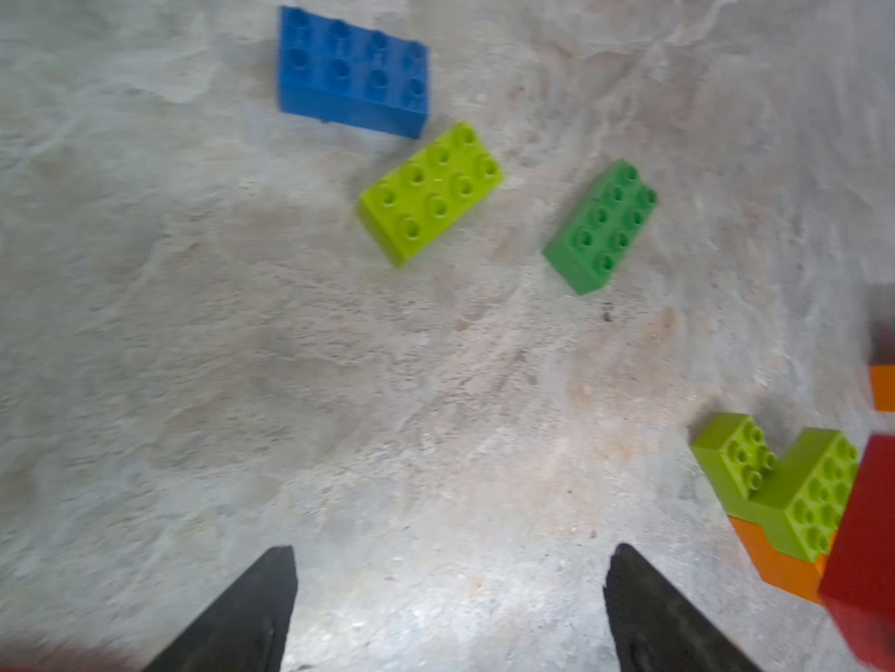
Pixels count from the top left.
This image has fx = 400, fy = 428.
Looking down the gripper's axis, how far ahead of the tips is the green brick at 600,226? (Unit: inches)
5.4 inches

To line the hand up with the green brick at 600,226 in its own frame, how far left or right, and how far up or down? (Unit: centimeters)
right 7.5 centimeters, up 4.1 centimeters

